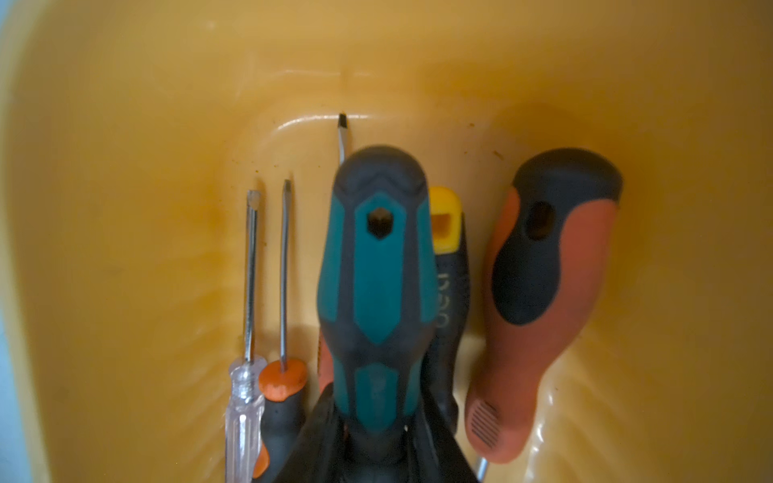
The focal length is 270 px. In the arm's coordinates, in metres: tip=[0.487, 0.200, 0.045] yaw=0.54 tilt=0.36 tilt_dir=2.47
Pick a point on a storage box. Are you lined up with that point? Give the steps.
Storage box: at (125, 167)
Going straight down, the gripper lands at: (378, 396)
Offset right in the image ≈ -0.065 m
Offset up in the image ≈ 0.070 m
Image right, in the arm's axes = (cos(yaw), sin(yaw)) = (cos(0.54), sin(0.54)) = (0.858, 0.514)
Image up, in the arm's axes = (-sin(yaw), cos(yaw)) = (-0.514, 0.858)
Move = offset right * image right + offset up * image up = -0.065 * (0.858, 0.514) + 0.070 * (-0.514, 0.858) = (-0.092, 0.027) m
Goal = tip + move = (0.487, 0.200) + (-0.092, 0.027) = (0.395, 0.227) m
Distance to move = sqrt((-0.092)^2 + 0.027^2) = 0.096 m
Lined up (within 0.02 m)? 0.096 >= 0.02, so no
